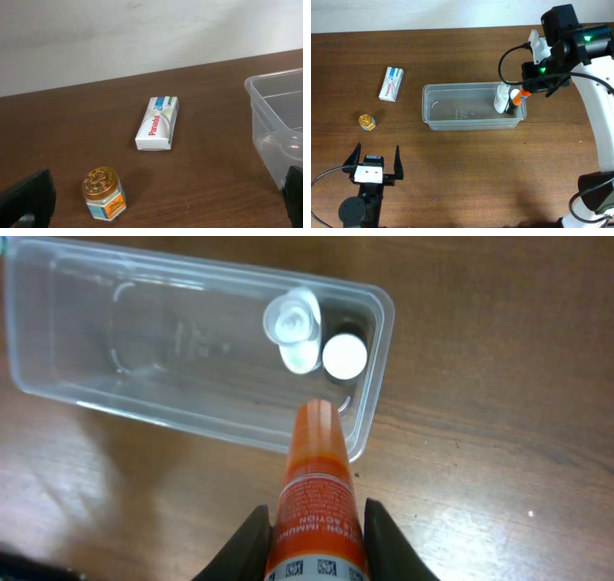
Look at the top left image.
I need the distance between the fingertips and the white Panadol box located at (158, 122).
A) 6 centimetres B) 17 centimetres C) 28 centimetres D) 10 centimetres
C) 28 centimetres
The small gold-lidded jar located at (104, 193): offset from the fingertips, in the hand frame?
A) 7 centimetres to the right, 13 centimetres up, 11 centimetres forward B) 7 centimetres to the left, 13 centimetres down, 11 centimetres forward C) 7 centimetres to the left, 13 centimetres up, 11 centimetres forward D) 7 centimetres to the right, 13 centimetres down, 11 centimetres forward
B) 7 centimetres to the left, 13 centimetres down, 11 centimetres forward
